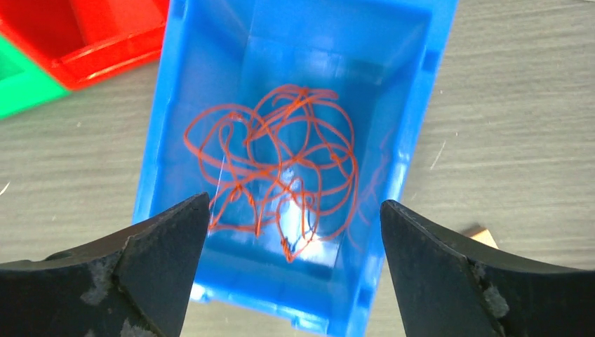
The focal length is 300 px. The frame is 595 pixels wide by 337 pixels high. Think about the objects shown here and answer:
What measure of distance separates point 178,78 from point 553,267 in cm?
18.4

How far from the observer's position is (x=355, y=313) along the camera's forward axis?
6.89 inches

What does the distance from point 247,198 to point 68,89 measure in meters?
0.181

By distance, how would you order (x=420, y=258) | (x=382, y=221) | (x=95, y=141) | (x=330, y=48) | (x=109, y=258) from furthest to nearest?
(x=95, y=141)
(x=330, y=48)
(x=382, y=221)
(x=420, y=258)
(x=109, y=258)

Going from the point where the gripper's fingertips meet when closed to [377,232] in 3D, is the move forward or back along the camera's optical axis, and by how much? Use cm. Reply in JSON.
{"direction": "forward", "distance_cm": 2.1}

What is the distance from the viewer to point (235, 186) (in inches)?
11.20

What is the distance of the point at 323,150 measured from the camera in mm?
275

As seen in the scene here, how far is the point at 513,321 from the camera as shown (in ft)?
0.198

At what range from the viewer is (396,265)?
4.91 inches

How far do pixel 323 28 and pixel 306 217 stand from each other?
0.525 ft

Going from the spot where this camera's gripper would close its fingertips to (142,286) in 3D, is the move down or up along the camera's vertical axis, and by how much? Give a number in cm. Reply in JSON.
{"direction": "down", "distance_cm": 1.7}

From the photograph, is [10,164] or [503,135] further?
[10,164]

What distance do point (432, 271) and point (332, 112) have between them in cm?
19.8

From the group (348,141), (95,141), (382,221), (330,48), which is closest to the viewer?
(382,221)

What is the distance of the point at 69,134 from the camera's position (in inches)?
11.72

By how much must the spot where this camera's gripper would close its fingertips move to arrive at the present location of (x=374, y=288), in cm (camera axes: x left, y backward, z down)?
(-4.6, -2.3, 5.1)

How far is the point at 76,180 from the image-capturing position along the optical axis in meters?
0.302

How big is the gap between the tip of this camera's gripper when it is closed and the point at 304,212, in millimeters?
134

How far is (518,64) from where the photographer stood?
10.17 inches

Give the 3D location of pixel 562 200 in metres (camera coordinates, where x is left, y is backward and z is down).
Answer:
(-0.233, -0.266, 0.027)

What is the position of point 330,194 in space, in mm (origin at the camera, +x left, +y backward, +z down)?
(-29, -278, 23)

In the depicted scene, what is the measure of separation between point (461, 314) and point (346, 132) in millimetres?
208

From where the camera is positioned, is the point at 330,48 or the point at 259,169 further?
the point at 259,169

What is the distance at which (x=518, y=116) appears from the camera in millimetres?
262

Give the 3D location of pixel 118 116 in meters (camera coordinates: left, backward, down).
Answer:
(0.176, -0.292, -0.051)

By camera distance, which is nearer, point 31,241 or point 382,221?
point 382,221

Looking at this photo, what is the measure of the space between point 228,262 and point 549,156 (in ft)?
0.993
